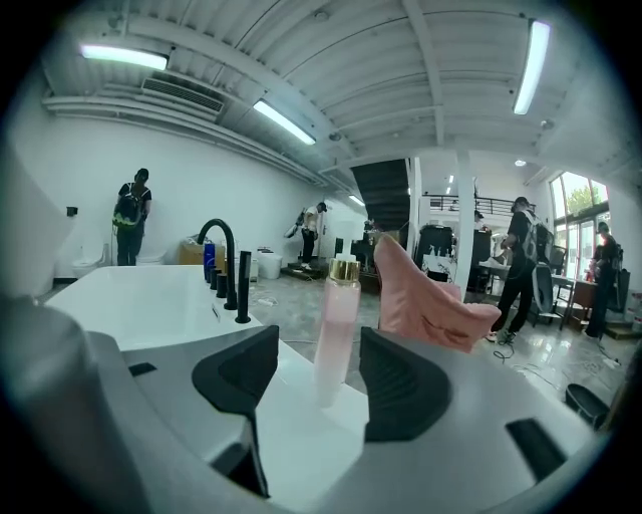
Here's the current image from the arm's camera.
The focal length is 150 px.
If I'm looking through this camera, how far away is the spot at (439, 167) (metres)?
It's 3.145 m away.
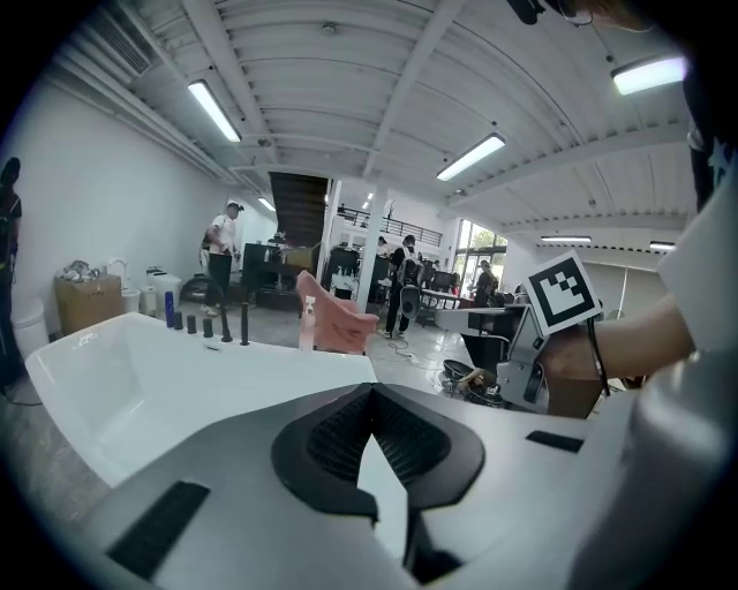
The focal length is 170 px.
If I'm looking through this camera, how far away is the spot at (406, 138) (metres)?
It's 1.946 m away.
